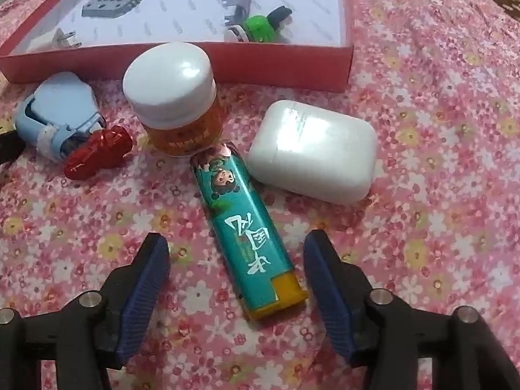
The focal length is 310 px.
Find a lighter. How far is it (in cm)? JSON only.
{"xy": [257, 262], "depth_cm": 11.2}
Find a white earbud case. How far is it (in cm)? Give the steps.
Location: (313, 151)
Endpoints: (256, 136), (373, 168)
Size in the image = sqrt((373 - 256)^2 + (168 - 136)^2) = 121 px
True size: about 5.2 cm
Depth = focal length * true size / size in the image = 310 * 5.2 / 121 = 13.3 cm
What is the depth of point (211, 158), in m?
0.14
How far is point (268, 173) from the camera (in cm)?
13.0
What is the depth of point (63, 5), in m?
0.27
